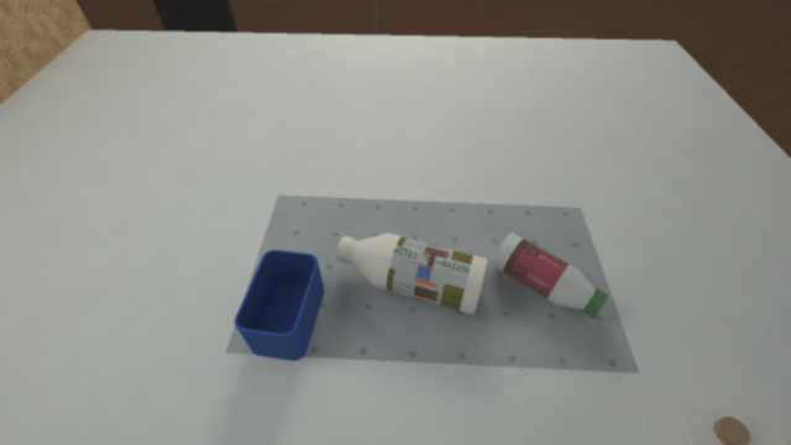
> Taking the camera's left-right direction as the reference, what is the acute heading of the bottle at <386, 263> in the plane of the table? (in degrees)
About 18 deg.
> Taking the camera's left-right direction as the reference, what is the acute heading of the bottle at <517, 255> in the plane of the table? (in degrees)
About 40 deg.
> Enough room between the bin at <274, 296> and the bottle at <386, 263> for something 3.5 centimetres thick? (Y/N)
N.
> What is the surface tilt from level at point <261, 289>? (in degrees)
About 90 deg.
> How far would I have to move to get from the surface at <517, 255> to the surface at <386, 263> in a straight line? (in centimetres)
About 14.8 centimetres.
